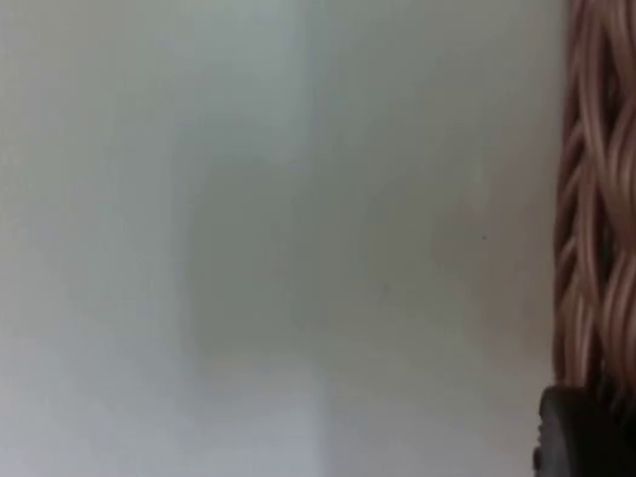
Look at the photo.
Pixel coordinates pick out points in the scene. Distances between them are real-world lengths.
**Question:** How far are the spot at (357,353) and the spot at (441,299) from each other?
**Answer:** 1.9 centimetres

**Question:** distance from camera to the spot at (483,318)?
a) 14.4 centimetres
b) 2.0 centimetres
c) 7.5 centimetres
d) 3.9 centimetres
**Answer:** a

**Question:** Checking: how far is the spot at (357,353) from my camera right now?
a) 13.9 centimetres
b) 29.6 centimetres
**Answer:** a

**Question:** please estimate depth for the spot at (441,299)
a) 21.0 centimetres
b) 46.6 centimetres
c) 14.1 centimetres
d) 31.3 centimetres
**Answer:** c

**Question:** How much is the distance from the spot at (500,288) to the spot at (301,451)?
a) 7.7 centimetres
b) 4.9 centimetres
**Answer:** b

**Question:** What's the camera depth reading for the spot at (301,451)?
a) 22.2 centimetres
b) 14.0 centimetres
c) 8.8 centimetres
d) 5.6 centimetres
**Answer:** b

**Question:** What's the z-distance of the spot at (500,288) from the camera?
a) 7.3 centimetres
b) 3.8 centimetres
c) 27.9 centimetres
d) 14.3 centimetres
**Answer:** d

